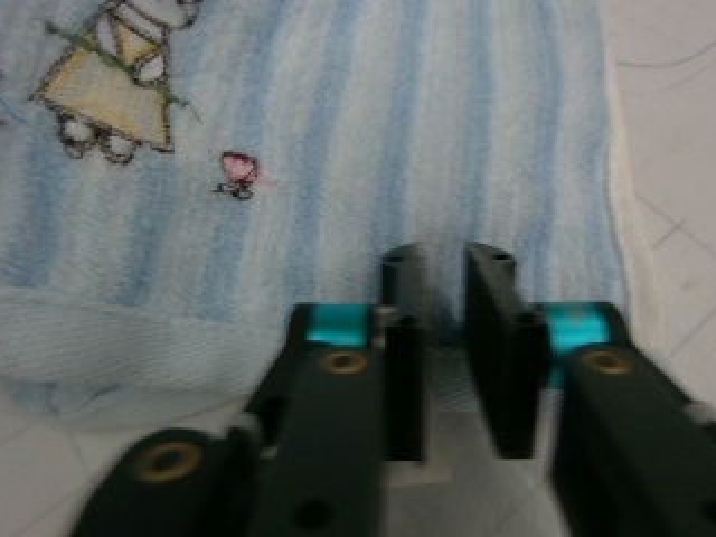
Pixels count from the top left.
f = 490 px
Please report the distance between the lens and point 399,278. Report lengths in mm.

Approximately 85 mm.

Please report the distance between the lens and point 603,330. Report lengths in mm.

Approximately 73 mm.

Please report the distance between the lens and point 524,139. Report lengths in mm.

Approximately 133 mm.

